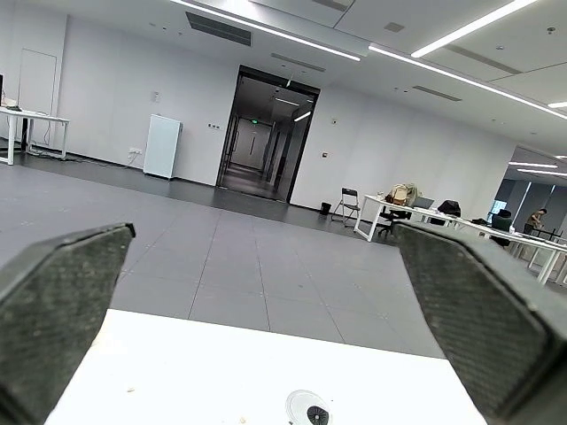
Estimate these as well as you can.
Is the spot at pixel 69,289 less than 10 cm from the camera? Yes or no?
Answer:
yes
Next, the distance between the spot at pixel 69,289 and the spot at pixel 477,360. (Unit: cm)
Answer:
roughly 9.5 cm
Which is nearer to the camera, would you say: the spot at pixel 454,251 or the spot at pixel 185,356?
Answer:
the spot at pixel 454,251
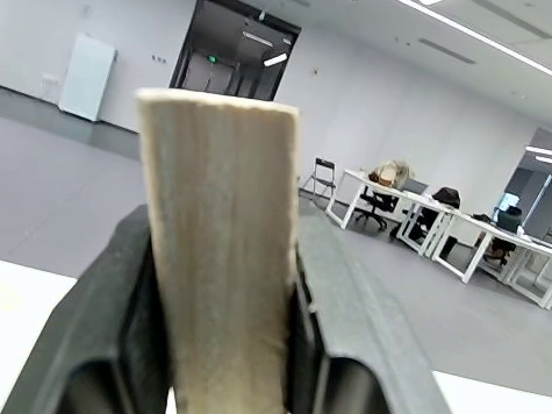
Is the spot at pixel 207,376 less than 2.8 cm from the camera? Yes or no?
Answer:
no
Next, the distance between the spot at pixel 207,376 and the spot at pixel 208,273. (Unit: cm)
Answer:
roughly 2.2 cm
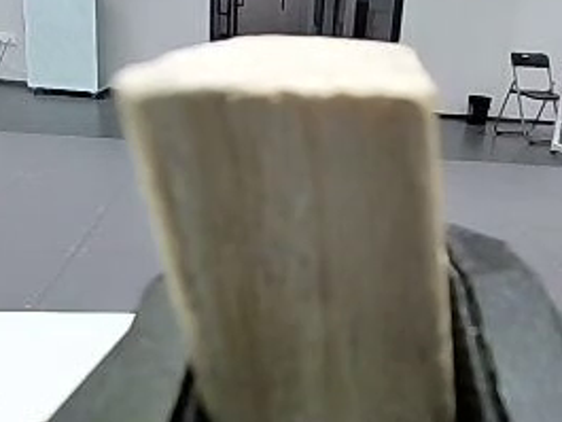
Is the spot at pixel 170,181 less than 10 cm from the camera? Yes or no?
Answer:
yes
Next, the distance between the spot at pixel 15,353 and the spot at pixel 51,376. (Unit: cm)
Answer:
roughly 4.0 cm
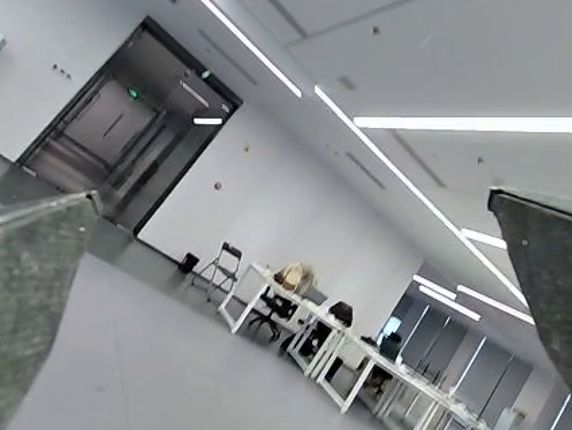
Is the spot at pixel 552,231 less than 10 cm from the camera? Yes or no?
Answer:
yes
Next, the distance between the spot at pixel 552,231 and the spot at pixel 31,208. (Unit: cm)
Answer:
roughly 9.2 cm
